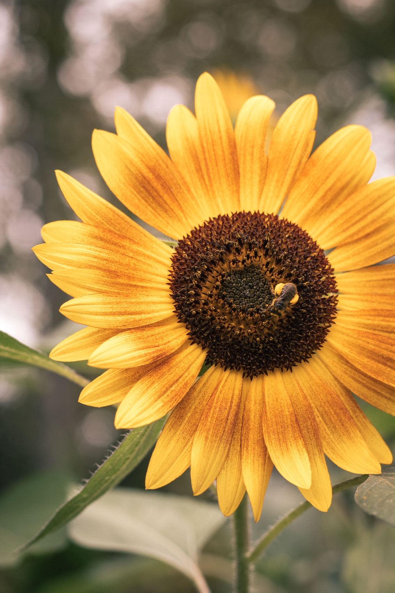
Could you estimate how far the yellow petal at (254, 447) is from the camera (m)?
0.246 m
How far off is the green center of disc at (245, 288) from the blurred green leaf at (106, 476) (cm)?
9.9 cm
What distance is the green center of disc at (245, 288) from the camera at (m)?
0.282 m
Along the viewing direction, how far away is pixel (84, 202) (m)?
0.260 m
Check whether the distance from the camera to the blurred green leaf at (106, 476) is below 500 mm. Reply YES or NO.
YES
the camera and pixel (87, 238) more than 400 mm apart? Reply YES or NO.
NO
